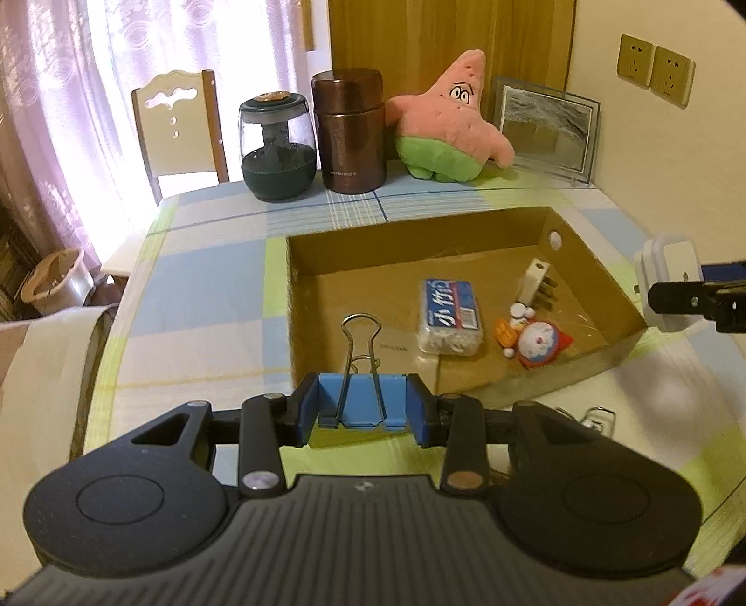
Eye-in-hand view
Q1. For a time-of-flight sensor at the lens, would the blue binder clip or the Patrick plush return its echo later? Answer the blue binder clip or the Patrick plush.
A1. The Patrick plush.

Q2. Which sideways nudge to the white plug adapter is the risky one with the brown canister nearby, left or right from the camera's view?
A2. Left.

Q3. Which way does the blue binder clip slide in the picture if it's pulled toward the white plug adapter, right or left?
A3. Right.

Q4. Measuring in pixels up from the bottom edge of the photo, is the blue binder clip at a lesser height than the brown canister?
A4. Yes.

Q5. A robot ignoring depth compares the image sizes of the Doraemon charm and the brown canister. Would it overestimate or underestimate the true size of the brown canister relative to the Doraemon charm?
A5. Underestimate.

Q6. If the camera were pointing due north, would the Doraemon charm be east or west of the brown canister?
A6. East.

